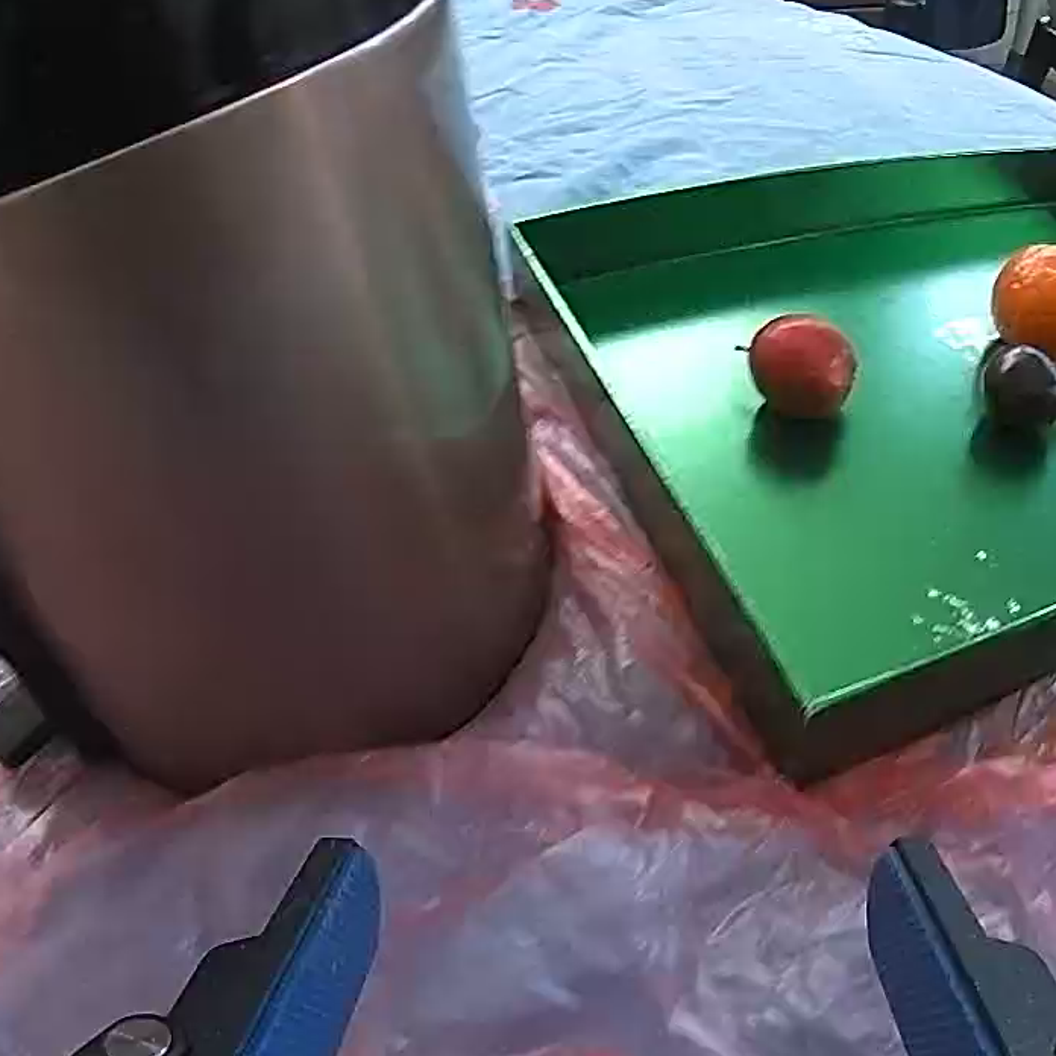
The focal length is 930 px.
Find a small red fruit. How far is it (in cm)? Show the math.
Position in the image: (800, 360)
Opposite edges: (748, 365), (856, 365)
Apparent size = 856 - 748 = 108 px
Real size ≈ 3.2 cm
Depth = focal length · real size / apparent size = 930 · 3.2 / 108 = 27.6 cm
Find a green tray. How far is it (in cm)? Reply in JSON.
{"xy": [892, 566], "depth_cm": 24.5}
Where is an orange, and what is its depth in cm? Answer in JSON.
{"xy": [1052, 299], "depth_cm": 27.3}
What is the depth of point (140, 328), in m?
0.122
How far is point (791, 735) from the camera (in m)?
0.192
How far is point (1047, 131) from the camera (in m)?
0.435
